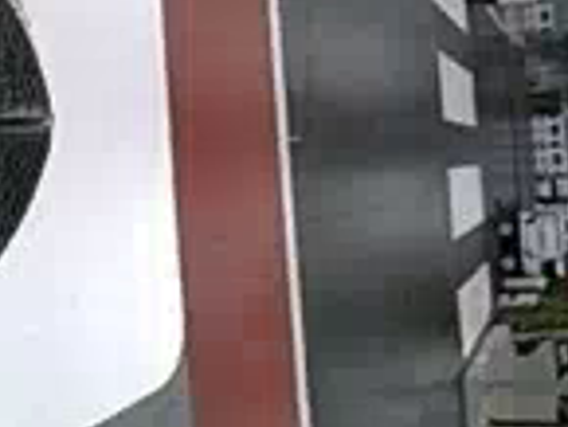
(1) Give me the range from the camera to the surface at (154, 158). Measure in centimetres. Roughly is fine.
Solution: 55 centimetres
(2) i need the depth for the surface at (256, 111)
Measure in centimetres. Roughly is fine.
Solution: 296 centimetres
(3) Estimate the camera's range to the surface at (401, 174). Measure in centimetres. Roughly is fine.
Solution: 505 centimetres
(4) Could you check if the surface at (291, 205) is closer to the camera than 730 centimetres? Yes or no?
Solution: yes
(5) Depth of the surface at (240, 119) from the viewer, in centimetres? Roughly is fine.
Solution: 283 centimetres
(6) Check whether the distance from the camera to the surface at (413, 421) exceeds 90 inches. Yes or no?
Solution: yes
